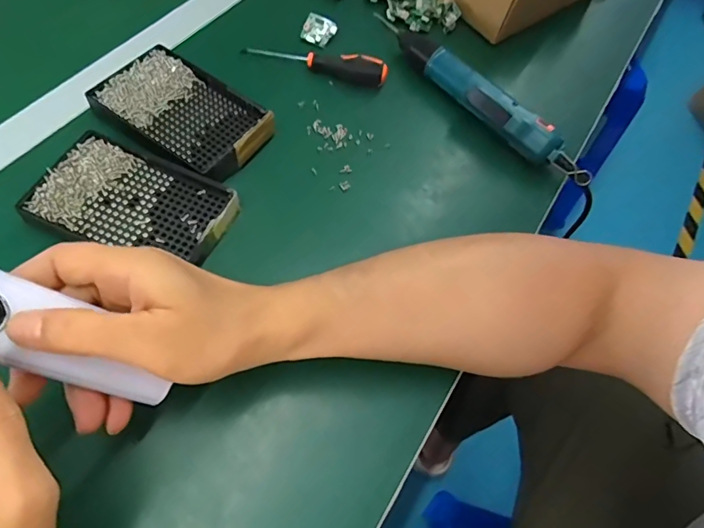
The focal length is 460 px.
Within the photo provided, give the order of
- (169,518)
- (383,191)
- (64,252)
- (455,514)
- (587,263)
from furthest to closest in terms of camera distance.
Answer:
(455,514) → (383,191) → (587,263) → (169,518) → (64,252)

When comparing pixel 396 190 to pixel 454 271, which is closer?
pixel 454 271

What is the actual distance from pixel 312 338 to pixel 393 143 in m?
0.237

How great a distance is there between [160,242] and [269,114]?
5.78 inches

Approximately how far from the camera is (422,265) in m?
0.300

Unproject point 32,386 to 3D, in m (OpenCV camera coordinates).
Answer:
(-0.165, 0.063, 0.236)

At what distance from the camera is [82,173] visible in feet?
1.173

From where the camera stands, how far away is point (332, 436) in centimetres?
31.8

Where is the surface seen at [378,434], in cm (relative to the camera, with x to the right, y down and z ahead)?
(1.8, 11.9, 32.3)

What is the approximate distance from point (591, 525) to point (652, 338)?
21.2cm

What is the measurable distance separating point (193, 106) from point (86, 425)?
0.927 feet

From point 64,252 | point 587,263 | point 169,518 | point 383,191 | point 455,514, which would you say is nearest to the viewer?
point 64,252

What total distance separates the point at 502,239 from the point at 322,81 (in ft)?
0.841

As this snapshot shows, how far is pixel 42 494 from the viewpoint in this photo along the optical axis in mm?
193

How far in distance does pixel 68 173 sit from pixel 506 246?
13.18 inches

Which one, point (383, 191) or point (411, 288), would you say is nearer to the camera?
point (411, 288)

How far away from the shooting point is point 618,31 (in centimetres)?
64.7

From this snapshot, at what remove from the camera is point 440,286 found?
0.294 m

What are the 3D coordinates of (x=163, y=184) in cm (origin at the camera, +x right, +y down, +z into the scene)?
(-15.3, -6.5, 37.1)

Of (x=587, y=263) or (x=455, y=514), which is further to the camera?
(x=455, y=514)

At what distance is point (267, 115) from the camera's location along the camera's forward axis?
40.2cm

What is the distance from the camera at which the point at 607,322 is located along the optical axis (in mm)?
313

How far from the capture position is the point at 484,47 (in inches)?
21.11
